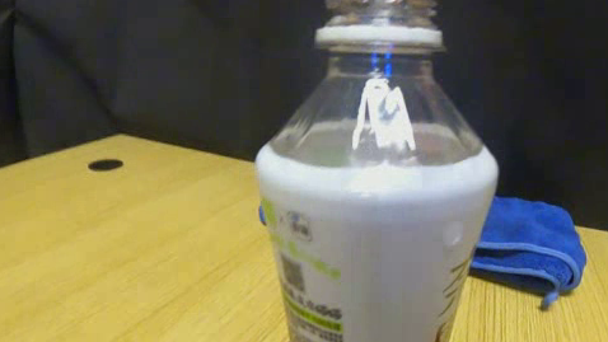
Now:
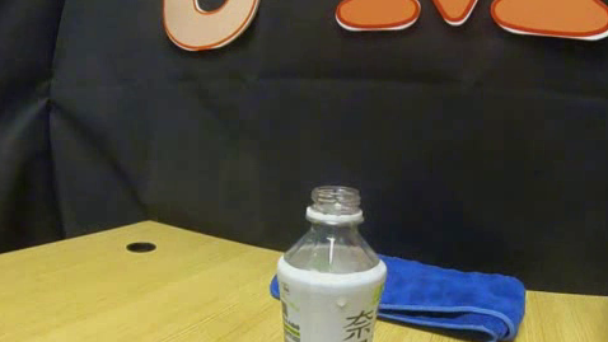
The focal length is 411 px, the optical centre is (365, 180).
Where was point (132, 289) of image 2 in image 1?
[86, 219]
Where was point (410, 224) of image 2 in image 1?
hidden
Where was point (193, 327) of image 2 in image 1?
[157, 269]
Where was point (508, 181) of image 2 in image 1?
[567, 91]
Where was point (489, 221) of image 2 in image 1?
[539, 140]
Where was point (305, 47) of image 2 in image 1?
out of view
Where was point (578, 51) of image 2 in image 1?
out of view
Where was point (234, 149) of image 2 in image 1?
[220, 45]
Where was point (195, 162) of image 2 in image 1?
[171, 63]
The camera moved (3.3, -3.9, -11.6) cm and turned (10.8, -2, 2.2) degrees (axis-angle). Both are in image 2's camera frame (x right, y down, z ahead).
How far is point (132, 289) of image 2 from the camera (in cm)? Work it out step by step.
In image 1: (86, 219)
Lens distortion: too large to triangulate
Depth ≈ 47.1 cm
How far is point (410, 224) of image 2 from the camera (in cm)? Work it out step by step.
In image 1: hidden, so can't triangulate
Depth ≈ 53.7 cm
